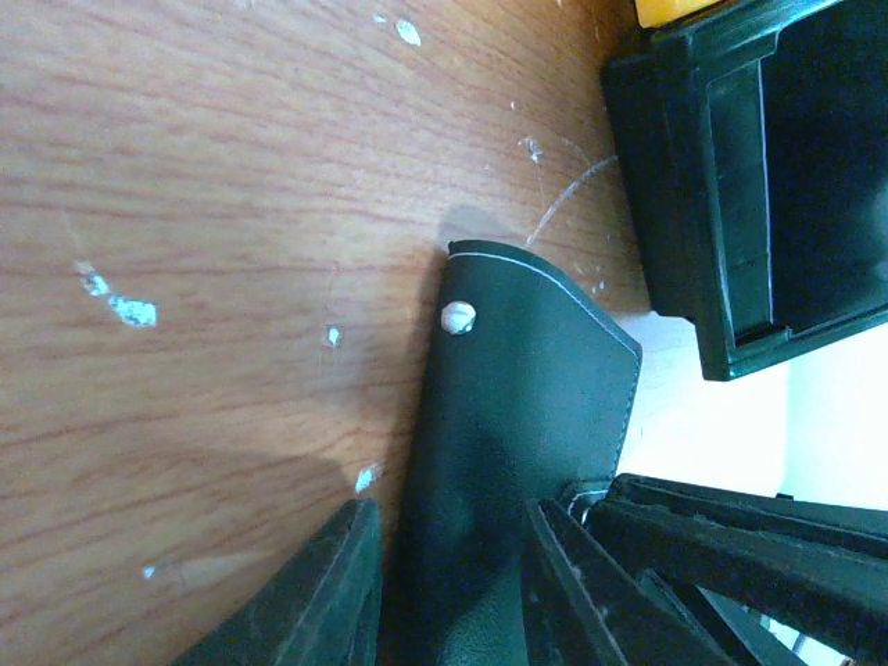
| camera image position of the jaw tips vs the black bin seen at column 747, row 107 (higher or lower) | lower |
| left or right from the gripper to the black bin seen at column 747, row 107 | right |
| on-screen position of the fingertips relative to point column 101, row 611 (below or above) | above |
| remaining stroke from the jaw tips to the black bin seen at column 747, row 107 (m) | 0.08 |
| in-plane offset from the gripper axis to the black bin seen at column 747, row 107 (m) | right 0.08; up 0.07 |
